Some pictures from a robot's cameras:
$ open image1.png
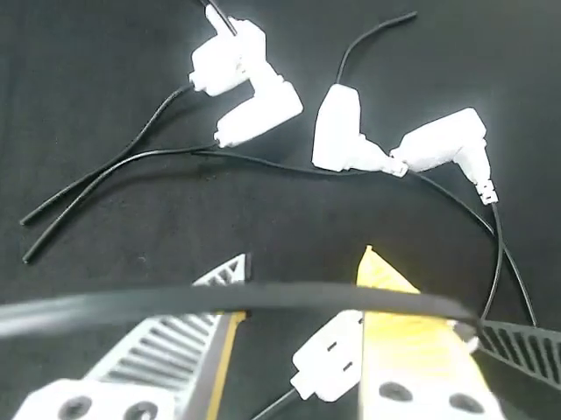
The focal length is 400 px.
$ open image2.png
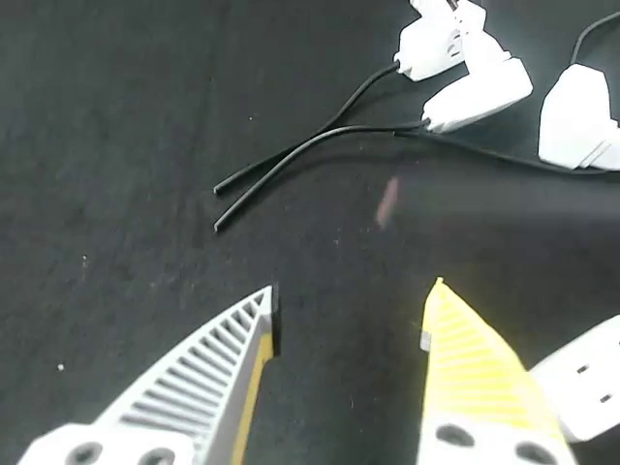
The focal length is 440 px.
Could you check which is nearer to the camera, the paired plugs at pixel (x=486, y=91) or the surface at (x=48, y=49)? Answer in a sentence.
The nearer one is the paired plugs at pixel (x=486, y=91).
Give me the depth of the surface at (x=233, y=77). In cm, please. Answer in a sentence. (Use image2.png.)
I'd say 26.7 centimetres.
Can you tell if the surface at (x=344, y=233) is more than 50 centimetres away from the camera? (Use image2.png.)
nope
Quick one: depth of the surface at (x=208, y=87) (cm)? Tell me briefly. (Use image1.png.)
Close to 25.8 centimetres.
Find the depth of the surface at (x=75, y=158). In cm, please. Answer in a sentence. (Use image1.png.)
The surface at (x=75, y=158) sits about 23.8 centimetres away.
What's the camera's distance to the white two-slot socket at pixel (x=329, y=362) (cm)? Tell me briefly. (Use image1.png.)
Roughly 19.9 centimetres.
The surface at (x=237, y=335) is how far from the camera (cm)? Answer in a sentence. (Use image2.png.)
I'd say 10.7 centimetres.
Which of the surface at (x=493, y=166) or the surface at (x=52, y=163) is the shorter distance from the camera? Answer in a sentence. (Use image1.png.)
That's the surface at (x=52, y=163).
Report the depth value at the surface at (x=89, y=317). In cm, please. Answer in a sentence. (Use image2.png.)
The camera is 19.9 centimetres from the surface at (x=89, y=317).
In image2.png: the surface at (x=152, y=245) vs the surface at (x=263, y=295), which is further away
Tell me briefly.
Farther: the surface at (x=152, y=245)
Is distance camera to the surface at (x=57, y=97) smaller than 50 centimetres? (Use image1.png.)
yep
